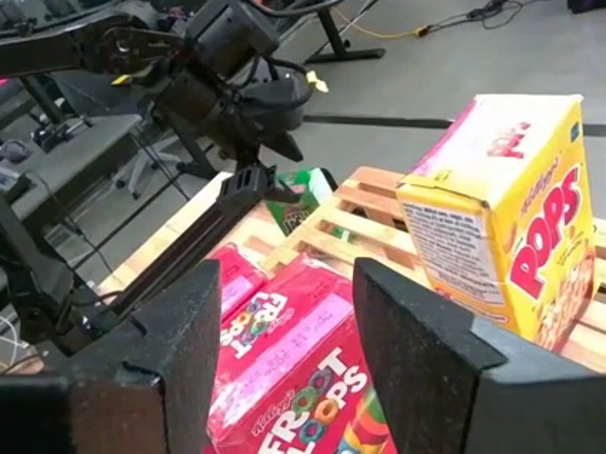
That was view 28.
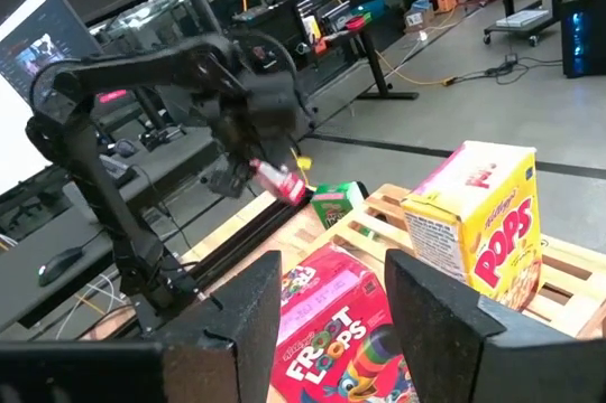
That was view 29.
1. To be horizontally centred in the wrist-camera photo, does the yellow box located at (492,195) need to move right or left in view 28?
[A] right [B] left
B
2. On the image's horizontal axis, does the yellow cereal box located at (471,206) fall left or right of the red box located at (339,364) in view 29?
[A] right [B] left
A
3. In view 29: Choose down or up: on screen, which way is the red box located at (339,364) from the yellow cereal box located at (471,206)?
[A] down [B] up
A
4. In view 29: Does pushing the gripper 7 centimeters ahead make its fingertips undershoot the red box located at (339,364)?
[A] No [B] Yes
A
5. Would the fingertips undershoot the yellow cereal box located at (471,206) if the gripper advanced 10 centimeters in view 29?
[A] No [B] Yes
A
